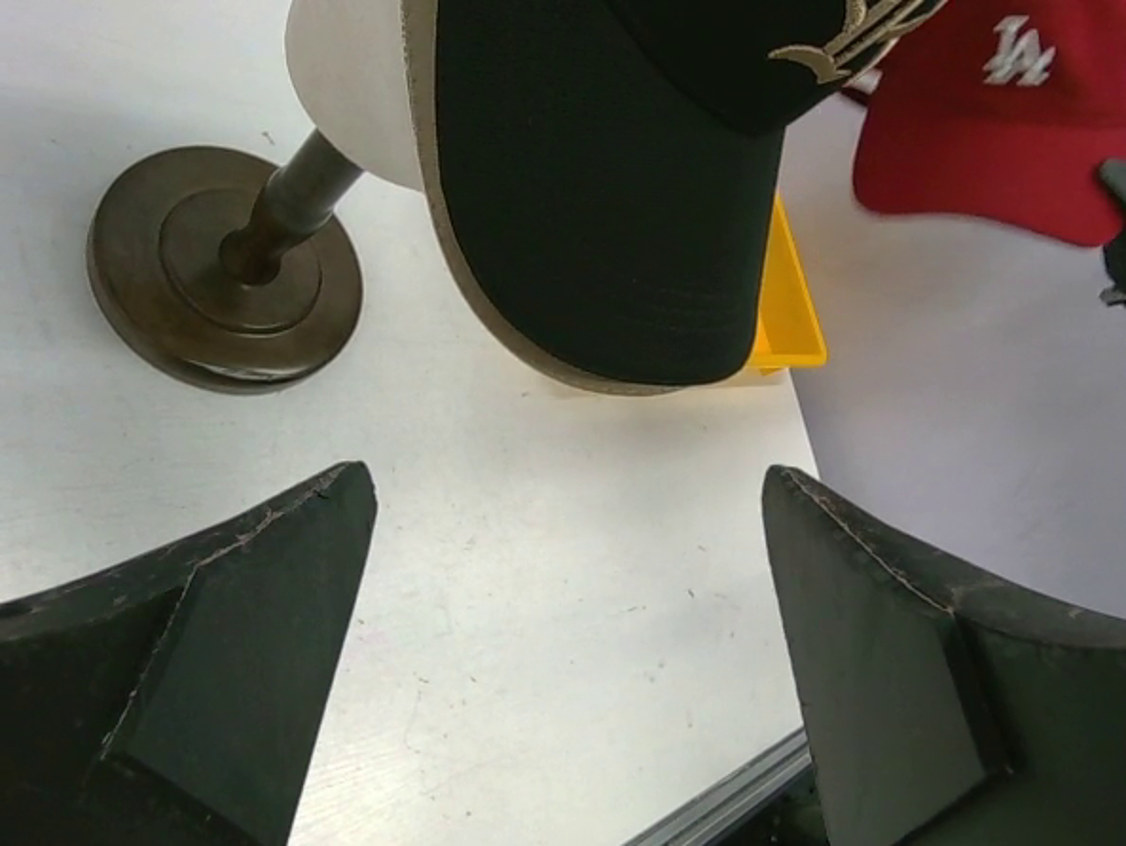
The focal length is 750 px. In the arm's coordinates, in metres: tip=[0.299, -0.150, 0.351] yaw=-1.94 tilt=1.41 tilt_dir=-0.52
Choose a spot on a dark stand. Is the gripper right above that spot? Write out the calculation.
Dark stand: at (224, 275)
Going straight down, the gripper lands at: (127, 648)
Offset right in the picture ≈ -0.010 m (measured in the arm's xy plane; from this camera angle, the point appears right of the landing spot)
Offset up in the picture ≈ 0.201 m
Picture right, in the arm's axes = (cos(yaw), sin(yaw)) = (cos(-1.94), sin(-1.94)) = (-0.361, -0.933)
Picture up, in the arm's axes = (-sin(yaw), cos(yaw)) = (0.933, -0.361)
Move = offset right * picture right + offset up * picture up = -0.010 * (-0.361, -0.933) + 0.201 * (0.933, -0.361) = (0.191, -0.063) m
Target = tip + move = (0.299, -0.150) + (0.191, -0.063) = (0.490, -0.213) m
Distance to move = sqrt(0.191^2 + (-0.063)^2) = 0.201 m
Lined up (within 0.02 m)? 0.201 >= 0.02, so no
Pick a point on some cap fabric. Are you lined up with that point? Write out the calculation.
Cap fabric: at (1026, 86)
Going straight down, the gripper lands at: (127, 648)
Offset right in the picture ≈ 0.281 m
Offset up in the picture ≈ 0.289 m
Picture right, in the arm's axes = (cos(yaw), sin(yaw)) = (cos(-1.94), sin(-1.94)) = (-0.361, -0.933)
Picture up, in the arm's axes = (-sin(yaw), cos(yaw)) = (0.933, -0.361)
Move = offset right * picture right + offset up * picture up = 0.281 * (-0.361, -0.933) + 0.289 * (0.933, -0.361) = (0.168, -0.367) m
Target = tip + move = (0.299, -0.150) + (0.168, -0.367) = (0.467, -0.517) m
Distance to move = sqrt(0.168^2 + (-0.367)^2) = 0.404 m
Lined up (within 0.02 m)? 0.404 >= 0.02, so no
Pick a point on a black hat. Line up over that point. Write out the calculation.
Black hat: at (609, 86)
Going straight down, the gripper lands at: (127, 648)
Offset right in the picture ≈ -0.004 m
Offset up in the picture ≈ 0.095 m
Picture right, in the arm's axes = (cos(yaw), sin(yaw)) = (cos(-1.94), sin(-1.94)) = (-0.361, -0.933)
Picture up, in the arm's axes = (-sin(yaw), cos(yaw)) = (0.933, -0.361)
Move = offset right * picture right + offset up * picture up = -0.004 * (-0.361, -0.933) + 0.095 * (0.933, -0.361) = (0.090, -0.031) m
Target = tip + move = (0.299, -0.150) + (0.090, -0.031) = (0.389, -0.181) m
Distance to move = sqrt(0.090^2 + (-0.031)^2) = 0.095 m
Lined up before the move (within 0.02 m)? 0.095 >= 0.02, so no
